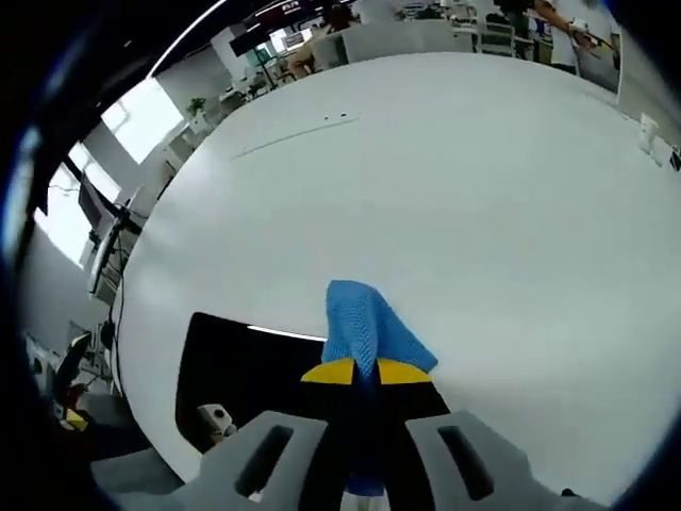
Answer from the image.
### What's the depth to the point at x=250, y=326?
17.4 centimeters

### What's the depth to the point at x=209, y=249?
25.1 centimeters

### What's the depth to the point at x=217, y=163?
40.7 centimeters

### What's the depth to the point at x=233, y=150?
40.8 centimeters

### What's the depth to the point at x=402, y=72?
38.1 centimeters

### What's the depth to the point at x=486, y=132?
21.5 centimeters

